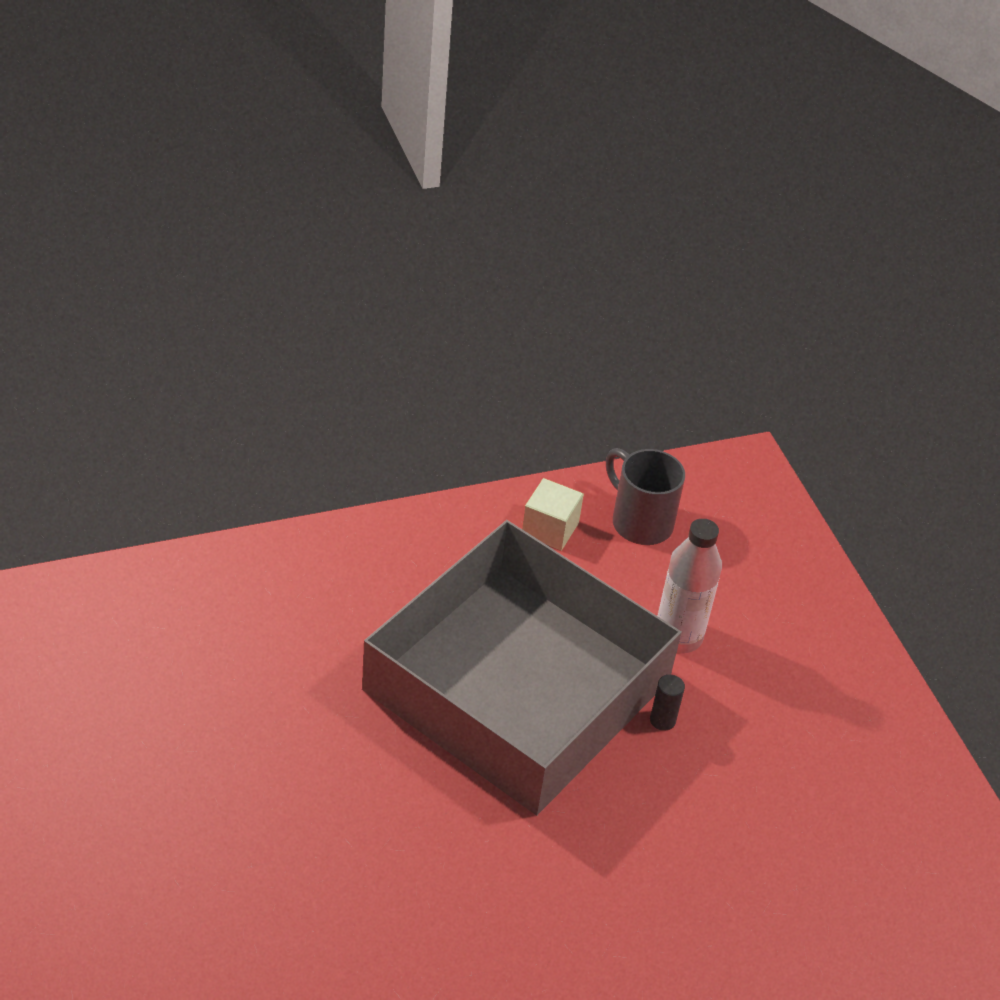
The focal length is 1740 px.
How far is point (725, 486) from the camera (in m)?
2.081
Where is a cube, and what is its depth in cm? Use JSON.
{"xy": [552, 513], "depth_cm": 195.5}
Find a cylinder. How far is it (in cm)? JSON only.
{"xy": [667, 702], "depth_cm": 178.4}
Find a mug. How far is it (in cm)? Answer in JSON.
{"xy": [646, 494], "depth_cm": 194.5}
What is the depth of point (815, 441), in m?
3.248
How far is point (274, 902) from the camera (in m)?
1.639
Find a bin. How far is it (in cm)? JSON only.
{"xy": [519, 664], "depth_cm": 186.0}
